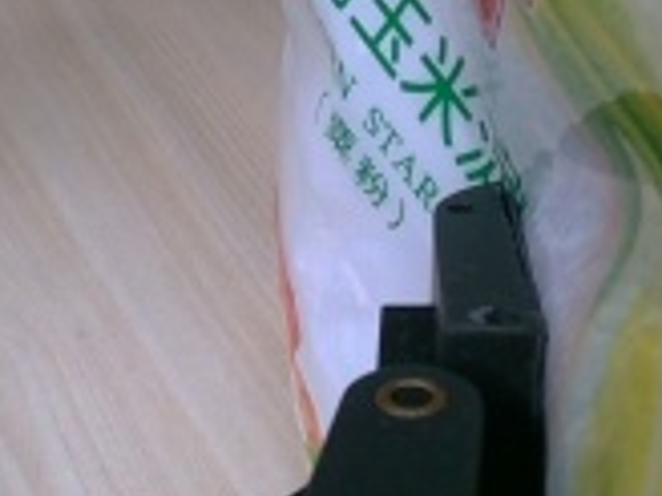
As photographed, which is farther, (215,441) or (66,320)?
(66,320)

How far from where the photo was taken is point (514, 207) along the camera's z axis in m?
0.096

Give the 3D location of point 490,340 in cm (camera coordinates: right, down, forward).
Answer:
(1.4, 0.8, 7.8)

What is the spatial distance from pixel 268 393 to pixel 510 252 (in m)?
0.134

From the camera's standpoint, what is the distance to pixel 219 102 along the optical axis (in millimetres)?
249

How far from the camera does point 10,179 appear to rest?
25.8cm

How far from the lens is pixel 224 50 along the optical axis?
25.6 cm

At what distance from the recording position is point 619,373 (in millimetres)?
70

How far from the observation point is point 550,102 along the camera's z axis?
0.287 ft

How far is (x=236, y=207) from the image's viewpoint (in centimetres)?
23.6

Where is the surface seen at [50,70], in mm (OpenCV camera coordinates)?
(-83, -54, 269)

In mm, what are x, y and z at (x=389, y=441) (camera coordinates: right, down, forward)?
(5, 14, 66)

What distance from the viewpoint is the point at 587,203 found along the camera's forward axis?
3.19 inches

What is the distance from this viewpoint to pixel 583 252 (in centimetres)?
7.9

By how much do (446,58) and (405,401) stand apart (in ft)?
0.166

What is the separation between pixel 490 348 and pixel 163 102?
0.635ft

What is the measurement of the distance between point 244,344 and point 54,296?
56 mm

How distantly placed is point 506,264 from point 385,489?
33 mm
